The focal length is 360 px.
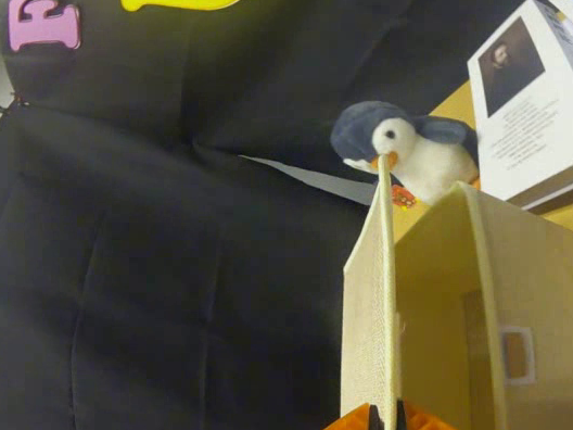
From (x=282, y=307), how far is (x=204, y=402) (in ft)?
1.219

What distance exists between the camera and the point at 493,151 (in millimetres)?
343

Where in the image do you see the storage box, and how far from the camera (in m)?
[546,336], 0.172 m

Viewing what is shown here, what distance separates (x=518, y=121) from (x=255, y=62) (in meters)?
0.599

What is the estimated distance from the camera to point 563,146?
226mm

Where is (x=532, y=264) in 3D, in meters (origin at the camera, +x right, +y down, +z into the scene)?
(0.166, 0.035, 0.199)

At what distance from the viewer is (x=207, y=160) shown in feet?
3.556

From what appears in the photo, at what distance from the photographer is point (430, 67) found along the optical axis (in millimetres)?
618

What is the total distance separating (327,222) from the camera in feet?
3.683

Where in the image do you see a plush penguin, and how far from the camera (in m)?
[407, 149], 0.407 m

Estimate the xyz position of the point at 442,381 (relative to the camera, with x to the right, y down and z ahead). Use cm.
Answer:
(16.1, 20.7, 31.9)

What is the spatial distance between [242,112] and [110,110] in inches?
17.80

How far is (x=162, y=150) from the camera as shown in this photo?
1.049 meters

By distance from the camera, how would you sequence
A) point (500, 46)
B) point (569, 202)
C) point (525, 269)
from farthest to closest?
point (500, 46), point (569, 202), point (525, 269)

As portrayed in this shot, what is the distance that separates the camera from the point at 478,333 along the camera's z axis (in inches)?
13.78

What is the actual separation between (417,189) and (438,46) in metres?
0.359

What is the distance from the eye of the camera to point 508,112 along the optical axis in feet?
1.055

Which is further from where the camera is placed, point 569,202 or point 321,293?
point 321,293

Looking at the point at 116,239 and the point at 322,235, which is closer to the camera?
the point at 116,239
